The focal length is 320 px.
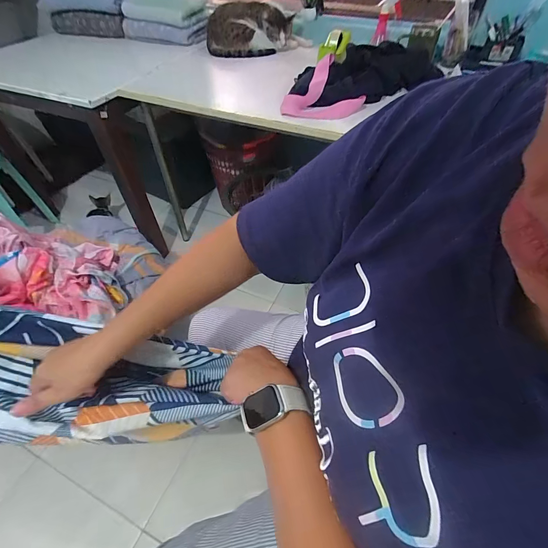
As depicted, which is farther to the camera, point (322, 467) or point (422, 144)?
point (322, 467)

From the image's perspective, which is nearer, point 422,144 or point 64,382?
point 422,144

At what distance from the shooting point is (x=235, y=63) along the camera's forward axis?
1135 mm

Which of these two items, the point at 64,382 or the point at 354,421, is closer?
the point at 354,421

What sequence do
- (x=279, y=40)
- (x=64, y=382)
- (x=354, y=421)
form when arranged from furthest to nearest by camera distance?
(x=279, y=40), (x=64, y=382), (x=354, y=421)

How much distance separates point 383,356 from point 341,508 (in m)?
0.123

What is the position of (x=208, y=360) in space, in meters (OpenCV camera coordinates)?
(-0.096, 0.128, 0.470)

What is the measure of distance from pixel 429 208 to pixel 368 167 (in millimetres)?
58

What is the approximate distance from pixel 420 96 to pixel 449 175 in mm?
74

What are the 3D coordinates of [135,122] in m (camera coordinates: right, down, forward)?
(-0.557, -0.610, 1.278)

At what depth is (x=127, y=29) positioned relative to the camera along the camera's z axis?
1.265 meters

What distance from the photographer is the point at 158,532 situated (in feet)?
2.646

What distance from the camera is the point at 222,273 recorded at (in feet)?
1.363

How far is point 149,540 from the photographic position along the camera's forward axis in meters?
0.823

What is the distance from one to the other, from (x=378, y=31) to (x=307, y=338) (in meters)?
1.183

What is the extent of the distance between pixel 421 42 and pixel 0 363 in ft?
4.047

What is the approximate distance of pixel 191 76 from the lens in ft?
3.658

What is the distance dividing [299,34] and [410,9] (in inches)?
16.57

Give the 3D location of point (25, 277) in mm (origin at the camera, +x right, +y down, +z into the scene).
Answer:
(-609, 9, 781)

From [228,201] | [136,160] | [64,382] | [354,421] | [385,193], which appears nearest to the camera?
[385,193]

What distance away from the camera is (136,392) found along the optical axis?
443mm

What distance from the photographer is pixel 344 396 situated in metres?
0.273

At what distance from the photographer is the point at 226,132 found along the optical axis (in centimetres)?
120.8
